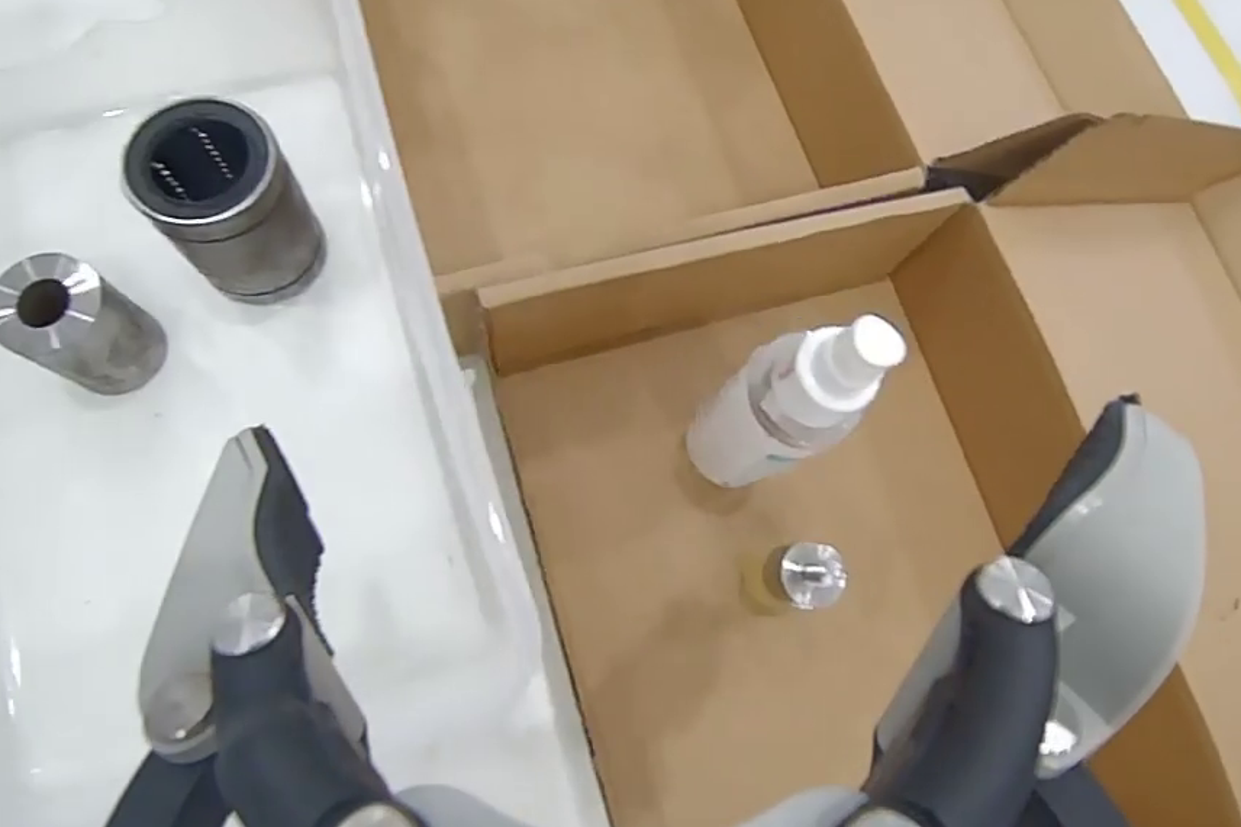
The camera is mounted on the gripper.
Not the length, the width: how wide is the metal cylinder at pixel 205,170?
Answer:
about 5.0 cm
